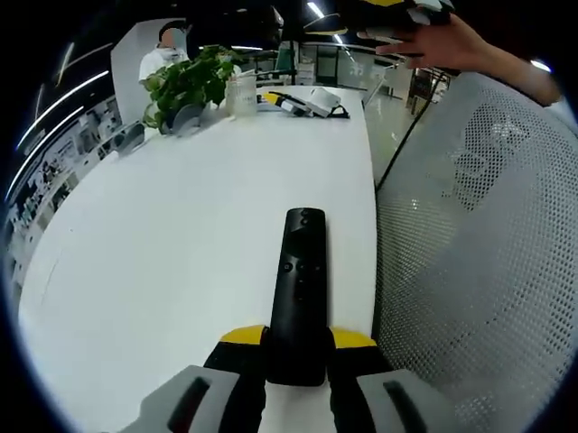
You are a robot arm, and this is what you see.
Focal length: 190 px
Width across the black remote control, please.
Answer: Approx. 3.4 centimeters
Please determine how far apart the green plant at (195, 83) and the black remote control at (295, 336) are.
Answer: Approx. 67.1 centimeters
